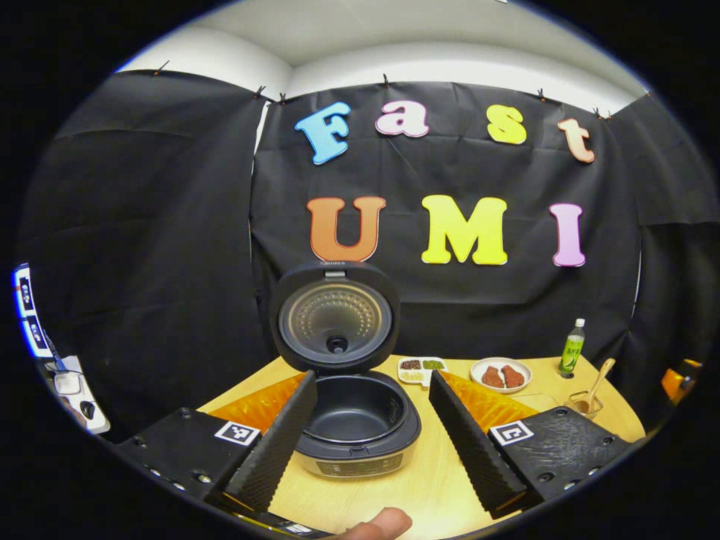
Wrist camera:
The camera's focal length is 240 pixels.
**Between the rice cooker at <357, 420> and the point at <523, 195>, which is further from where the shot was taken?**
the point at <523, 195>

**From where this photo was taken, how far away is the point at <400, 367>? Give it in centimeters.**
69.2 centimeters

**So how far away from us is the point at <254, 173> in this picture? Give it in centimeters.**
95.2 centimeters

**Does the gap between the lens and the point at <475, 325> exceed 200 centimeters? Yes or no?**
no

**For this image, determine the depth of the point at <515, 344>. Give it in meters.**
0.817 meters

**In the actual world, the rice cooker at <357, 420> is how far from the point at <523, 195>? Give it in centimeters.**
103.3 centimeters

